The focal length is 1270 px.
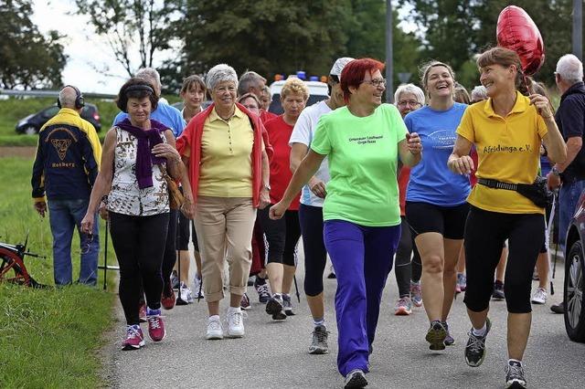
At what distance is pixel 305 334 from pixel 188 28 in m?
51.6

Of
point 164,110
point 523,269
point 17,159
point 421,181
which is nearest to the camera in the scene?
point 523,269

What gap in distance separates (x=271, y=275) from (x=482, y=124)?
3.62m

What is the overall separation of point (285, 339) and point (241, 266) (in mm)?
638

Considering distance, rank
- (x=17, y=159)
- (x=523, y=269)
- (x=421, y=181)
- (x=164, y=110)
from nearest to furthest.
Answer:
(x=523, y=269)
(x=421, y=181)
(x=164, y=110)
(x=17, y=159)

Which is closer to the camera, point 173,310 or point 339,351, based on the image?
point 339,351

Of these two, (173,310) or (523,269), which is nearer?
(523,269)

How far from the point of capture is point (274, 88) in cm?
1859

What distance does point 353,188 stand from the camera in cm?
717

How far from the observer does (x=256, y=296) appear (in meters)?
11.7

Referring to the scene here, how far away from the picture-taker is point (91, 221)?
888 centimetres

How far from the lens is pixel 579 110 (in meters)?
9.48

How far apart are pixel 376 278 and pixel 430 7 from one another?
2561 inches

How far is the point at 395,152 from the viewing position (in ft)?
23.8

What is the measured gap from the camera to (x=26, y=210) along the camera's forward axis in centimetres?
1988

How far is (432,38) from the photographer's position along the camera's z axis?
71.6 metres

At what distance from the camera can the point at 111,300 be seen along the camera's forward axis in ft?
35.5

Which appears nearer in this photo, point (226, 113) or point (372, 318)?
point (372, 318)

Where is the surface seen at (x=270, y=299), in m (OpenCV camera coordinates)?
(-0.18, 0.82, 9.94)

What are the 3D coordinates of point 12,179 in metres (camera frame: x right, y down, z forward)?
(-6.98, -0.38, 31.56)

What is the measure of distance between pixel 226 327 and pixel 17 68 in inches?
2469

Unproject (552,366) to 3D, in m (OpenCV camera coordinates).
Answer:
(1.57, 1.04, 7.66)

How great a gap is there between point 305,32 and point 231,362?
5017 centimetres
